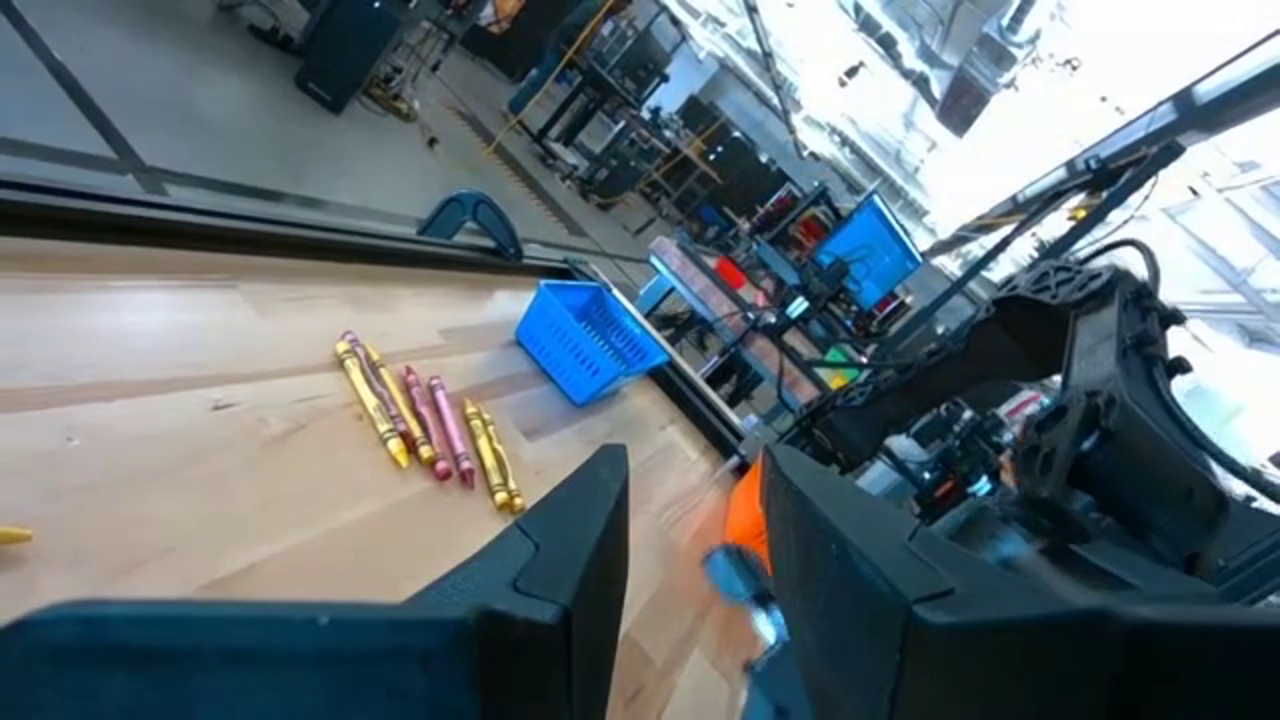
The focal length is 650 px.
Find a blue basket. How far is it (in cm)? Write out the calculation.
Pixel: (593, 349)
Endpoints: (538, 287), (624, 382)
Apparent size = sqrt((624 - 538)^2 + (382 - 287)^2) = 128 px
Real size: about 10.9 cm
Distance = focal length * real size / apparent size = 650 * 10.9 / 128 = 55.4 cm
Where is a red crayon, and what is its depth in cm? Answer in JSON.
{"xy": [421, 401], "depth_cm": 39.7}
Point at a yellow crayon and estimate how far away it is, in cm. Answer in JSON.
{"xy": [389, 437], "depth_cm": 35.3}
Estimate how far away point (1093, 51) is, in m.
3.11
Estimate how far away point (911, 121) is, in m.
4.11
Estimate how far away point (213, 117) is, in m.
2.25
